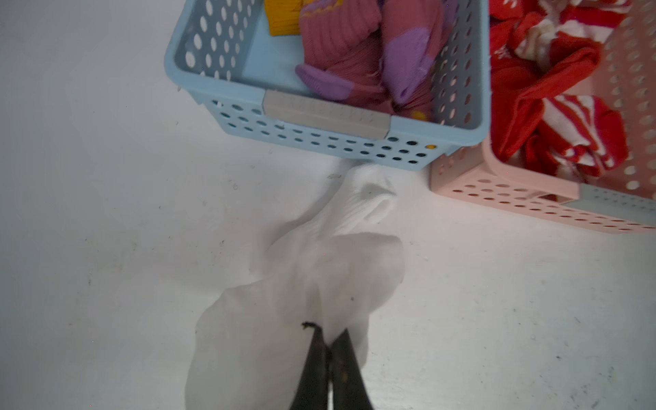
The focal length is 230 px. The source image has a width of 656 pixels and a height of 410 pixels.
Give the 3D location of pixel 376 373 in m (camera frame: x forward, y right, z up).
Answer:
(0.186, 0.040, -0.131)

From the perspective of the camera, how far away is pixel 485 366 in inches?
7.66

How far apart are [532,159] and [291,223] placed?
25.1 cm

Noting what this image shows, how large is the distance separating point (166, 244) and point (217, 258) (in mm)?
44

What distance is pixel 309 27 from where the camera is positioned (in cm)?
19.5

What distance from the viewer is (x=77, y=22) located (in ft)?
0.78

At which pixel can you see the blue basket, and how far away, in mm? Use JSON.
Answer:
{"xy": [354, 149], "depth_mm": 199}

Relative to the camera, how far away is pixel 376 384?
0.18 m

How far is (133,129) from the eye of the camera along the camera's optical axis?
215 mm

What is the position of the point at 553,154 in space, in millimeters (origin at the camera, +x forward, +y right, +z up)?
(221, 218, 41)

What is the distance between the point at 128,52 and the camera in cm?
23.4

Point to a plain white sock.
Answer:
(301,301)

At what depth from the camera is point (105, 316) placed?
0.583 ft

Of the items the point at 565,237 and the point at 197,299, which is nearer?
the point at 197,299

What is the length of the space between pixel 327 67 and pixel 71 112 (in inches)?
9.50

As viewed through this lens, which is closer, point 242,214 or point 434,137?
point 434,137

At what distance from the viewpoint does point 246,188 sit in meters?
0.21

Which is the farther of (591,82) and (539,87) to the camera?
(591,82)

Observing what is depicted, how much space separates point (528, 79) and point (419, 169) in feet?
0.47
